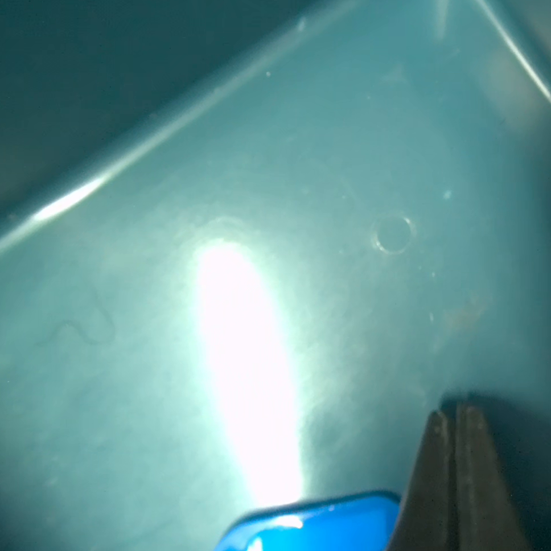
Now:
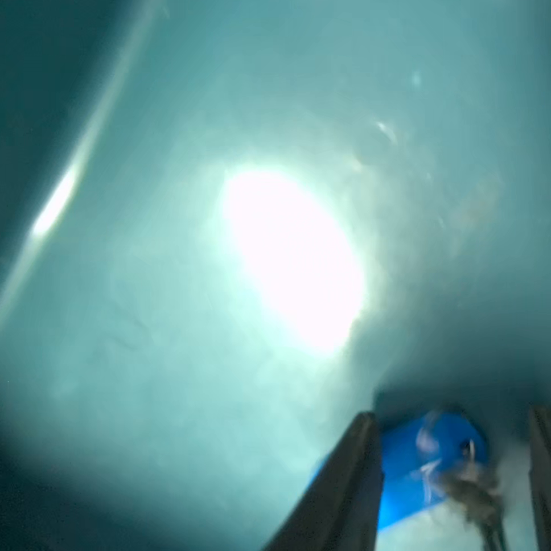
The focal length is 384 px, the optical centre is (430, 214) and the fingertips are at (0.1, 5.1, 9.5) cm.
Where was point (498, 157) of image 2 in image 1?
[491, 277]
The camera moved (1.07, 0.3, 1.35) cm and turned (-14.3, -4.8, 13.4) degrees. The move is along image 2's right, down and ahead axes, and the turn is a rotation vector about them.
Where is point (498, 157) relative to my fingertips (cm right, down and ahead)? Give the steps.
Match in image 1: (491, 277)
Lens distortion: small
With the camera's turn undone = (491, 277) rotated by (14.3, 4.8, -13.4) degrees = (526, 162)
Parallax in x = 526 - 498 = 28 px
Pixels from centre = 526 - 430 = 96 px
Depth = (focal length * move right - pixels from centre * move ahead) / parallax = (384 * 1.07 - 96 * 1.35) / 28 = (410.88 - 129.6) / 28 = 281.28 / 28 = 10.0 cm
Right of the camera = (x - centre x) * depth / focal length = (498 - 430) * 10.0 / 384 = 1.8 cm
Down from the camera = (y - centre y) * depth / focal length = (157 - 214) * 10.0 / 384 = -1.5 cm
From the fingertips = (right, down, depth) - fingertips = (1.8, -1.5, 10.0) - (0.1, 5.1, 9.5) = (1.7, -6.6, 0.5) cm
Between the fingers? no
